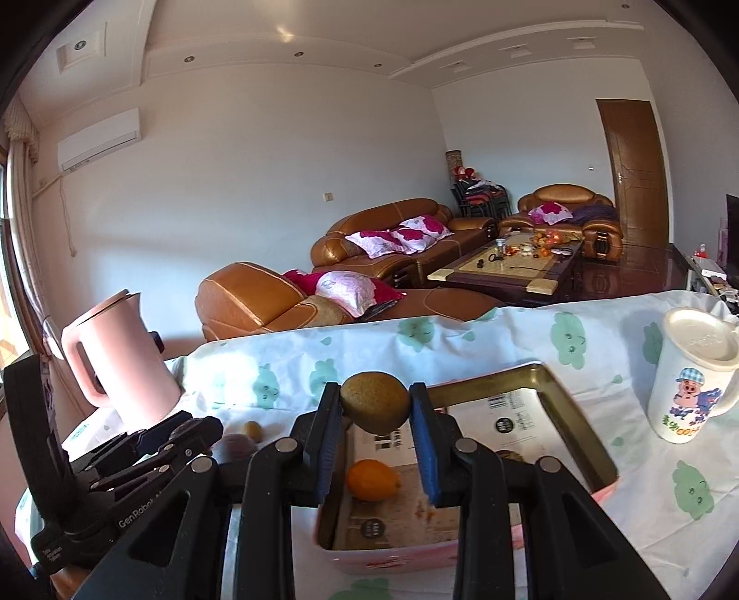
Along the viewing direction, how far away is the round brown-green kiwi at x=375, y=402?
10.7 cm from the camera.
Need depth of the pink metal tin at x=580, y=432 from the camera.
16.8 cm, roughly.
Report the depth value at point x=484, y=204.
That's 348.7 cm.
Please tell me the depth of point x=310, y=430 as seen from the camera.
Around 8.8 cm.
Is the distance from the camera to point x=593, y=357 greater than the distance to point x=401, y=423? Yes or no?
Yes
